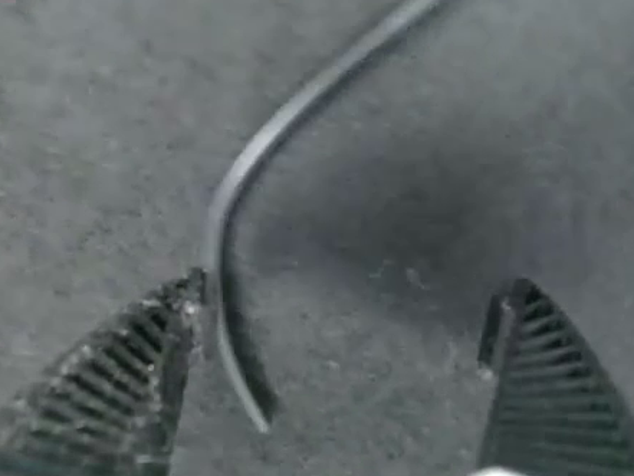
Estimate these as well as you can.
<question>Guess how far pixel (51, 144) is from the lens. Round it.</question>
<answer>I'd say 5 inches.</answer>
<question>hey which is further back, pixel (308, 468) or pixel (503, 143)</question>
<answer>I think pixel (308, 468).</answer>
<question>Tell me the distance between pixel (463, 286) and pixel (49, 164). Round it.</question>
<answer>I'd say 4 inches.</answer>
